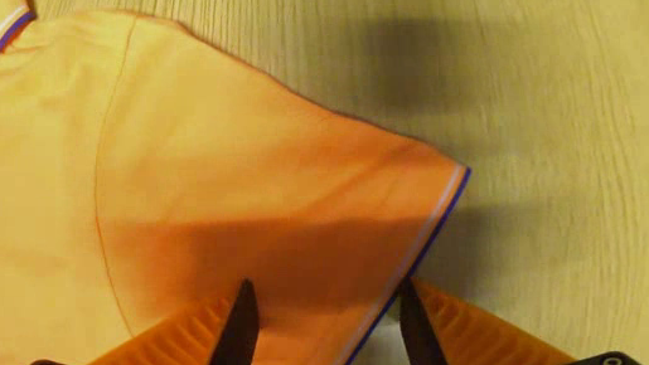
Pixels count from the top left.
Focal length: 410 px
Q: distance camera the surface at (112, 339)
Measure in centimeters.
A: It's roughly 13.6 centimeters from the lens.
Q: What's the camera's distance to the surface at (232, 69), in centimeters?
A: Maybe 14.6 centimeters.
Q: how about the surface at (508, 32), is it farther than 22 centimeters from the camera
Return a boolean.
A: False
